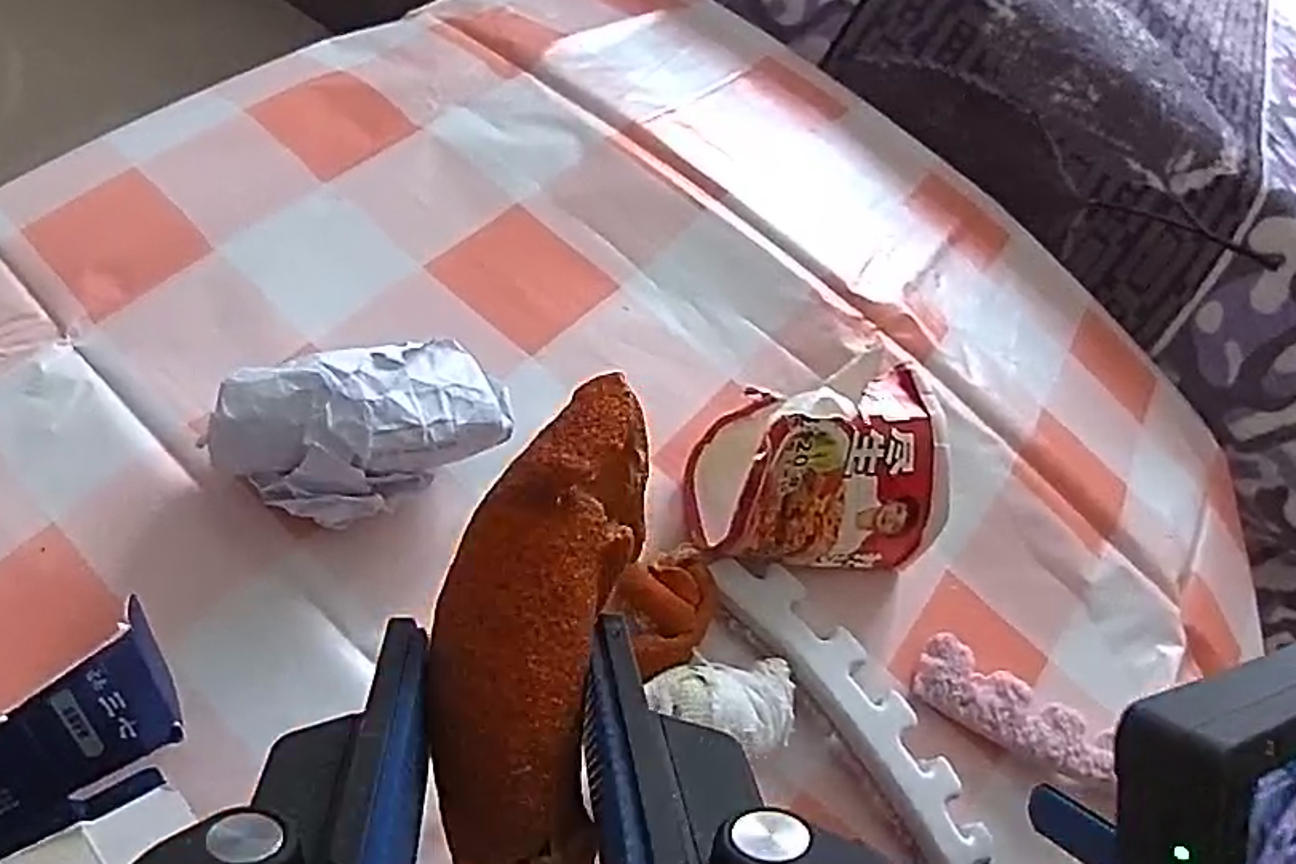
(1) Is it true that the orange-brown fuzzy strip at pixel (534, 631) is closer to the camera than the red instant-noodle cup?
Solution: yes
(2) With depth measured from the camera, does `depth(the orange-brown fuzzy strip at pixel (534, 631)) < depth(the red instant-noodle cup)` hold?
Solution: yes
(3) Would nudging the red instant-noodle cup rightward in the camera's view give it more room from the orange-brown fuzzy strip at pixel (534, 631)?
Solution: yes
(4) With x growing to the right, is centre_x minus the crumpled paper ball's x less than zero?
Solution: no
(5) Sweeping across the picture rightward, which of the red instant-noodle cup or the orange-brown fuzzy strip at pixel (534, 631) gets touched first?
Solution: the orange-brown fuzzy strip
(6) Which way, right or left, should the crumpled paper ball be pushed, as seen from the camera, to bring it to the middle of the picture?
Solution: right
